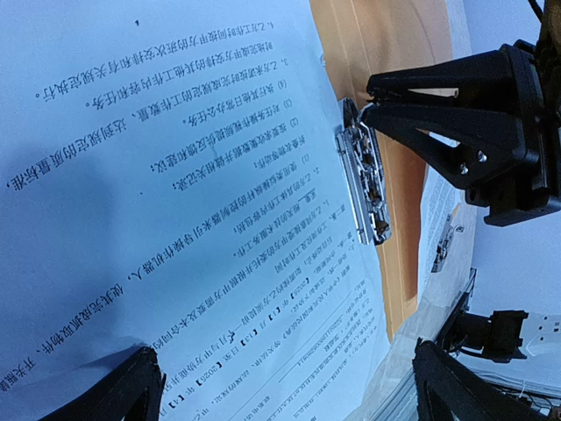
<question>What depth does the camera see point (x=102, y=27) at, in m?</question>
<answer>0.071 metres.</answer>
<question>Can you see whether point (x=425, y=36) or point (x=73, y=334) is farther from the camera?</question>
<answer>Point (x=425, y=36).</answer>
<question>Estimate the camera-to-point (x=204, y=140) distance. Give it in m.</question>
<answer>0.103 metres.</answer>
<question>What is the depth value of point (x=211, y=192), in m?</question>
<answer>0.107 metres.</answer>
